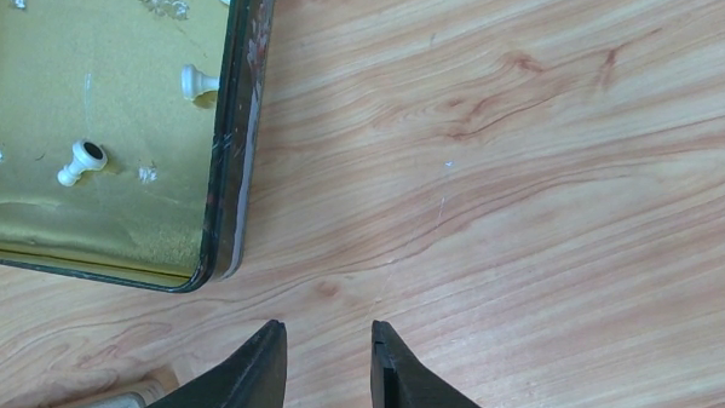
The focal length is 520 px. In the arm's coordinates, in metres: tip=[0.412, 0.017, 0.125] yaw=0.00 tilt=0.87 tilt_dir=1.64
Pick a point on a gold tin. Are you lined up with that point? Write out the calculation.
Gold tin: at (241, 125)
Spot straight below the gripper: (352, 306)
Error right in the picture ≈ -0.045 m
Error up in the picture ≈ 0.078 m
Picture right, in the arm's axes = (cos(yaw), sin(yaw)) = (cos(0.00), sin(0.00)) = (1.000, 0.000)
Picture up, in the arm's axes = (-sin(yaw), cos(yaw)) = (0.000, 1.000)
Move = error right × picture right + error up × picture up = -0.045 × (1.000, 0.000) + 0.078 × (0.000, 1.000) = (-0.045, 0.078) m
New position = tip + move = (0.412, 0.017) + (-0.045, 0.078) = (0.367, 0.095) m
Distance to move = √((-0.045)² + 0.078²) = 0.090 m
Lined up (within 0.02 m)? 0.090 ≥ 0.02, so no
